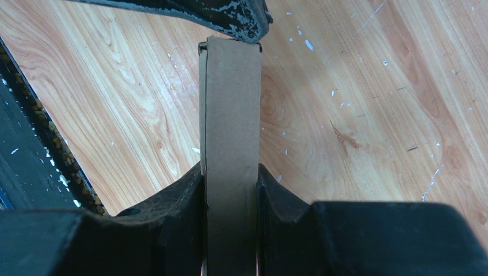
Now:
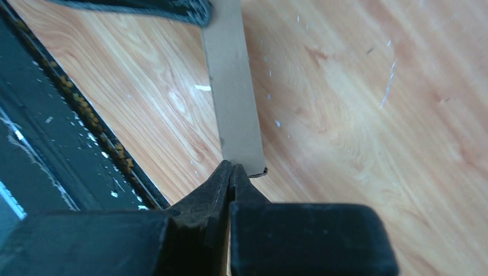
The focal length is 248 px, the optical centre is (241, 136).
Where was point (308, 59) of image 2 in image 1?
[335, 144]
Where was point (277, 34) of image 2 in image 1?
[303, 106]
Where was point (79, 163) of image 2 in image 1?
[45, 206]
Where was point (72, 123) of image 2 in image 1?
[42, 161]
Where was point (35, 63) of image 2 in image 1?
[5, 82]
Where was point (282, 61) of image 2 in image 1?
[303, 141]
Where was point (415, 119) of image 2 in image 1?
hidden
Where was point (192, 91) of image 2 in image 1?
[189, 154]
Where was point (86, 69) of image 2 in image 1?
[64, 101]
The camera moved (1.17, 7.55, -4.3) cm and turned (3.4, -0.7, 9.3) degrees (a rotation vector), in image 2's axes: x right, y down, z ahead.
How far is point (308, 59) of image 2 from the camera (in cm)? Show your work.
In image 1: (335, 144)
Lens distortion: small
With the camera's turn undone = (335, 144) rotated by (-3.4, 0.7, -9.3) degrees = (340, 143)
Parallax in y = 143 − 59 = 84 px
Pixels from centre = 143 − 136 = 7 px
Depth = (focal length × move down − pixels from centre × move ahead) / parallax = (248 × 7.55 − 7 × (-4.3)) / 84 = (1872.4 − (-30.1)) / 84 = 1902.5 / 84 = 22.6 cm
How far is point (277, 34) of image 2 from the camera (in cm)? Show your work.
In image 1: (303, 106)
Lens distortion: small
With the camera's turn undone = (303, 106) rotated by (-3.4, 0.7, -9.3) degrees = (301, 111)
Parallax in y = 111 − 34 = 77 px
Pixels from centre = 111 − 136 = -25 px
Depth = (focal length × move down − pixels from centre × move ahead) / parallax = (248 × 7.55 − (-25) × (-4.3)) / 77 = (1872.4 − 107.5) / 77 = 1764.9 / 77 = 22.9 cm
